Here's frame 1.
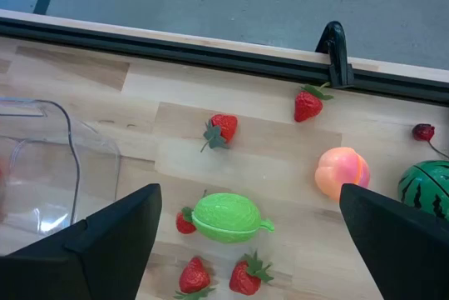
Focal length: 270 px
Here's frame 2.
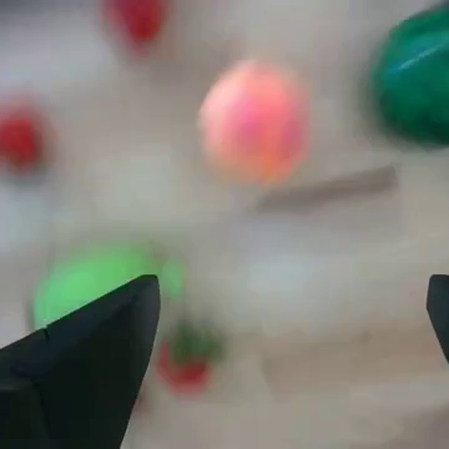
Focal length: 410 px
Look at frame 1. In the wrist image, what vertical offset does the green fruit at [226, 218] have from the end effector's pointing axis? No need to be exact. 10 cm down.
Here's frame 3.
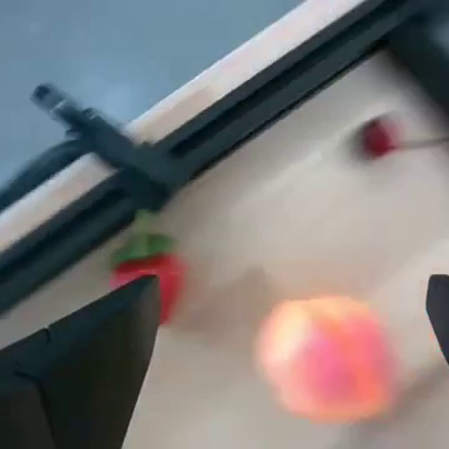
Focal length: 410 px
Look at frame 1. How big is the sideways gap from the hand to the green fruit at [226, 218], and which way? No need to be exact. 2 cm left.
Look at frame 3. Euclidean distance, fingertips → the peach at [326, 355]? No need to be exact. Approximately 5 cm.
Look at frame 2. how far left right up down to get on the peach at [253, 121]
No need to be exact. 2 cm left; 3 cm up.
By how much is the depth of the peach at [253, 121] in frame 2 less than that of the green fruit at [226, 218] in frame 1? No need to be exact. 8 cm.
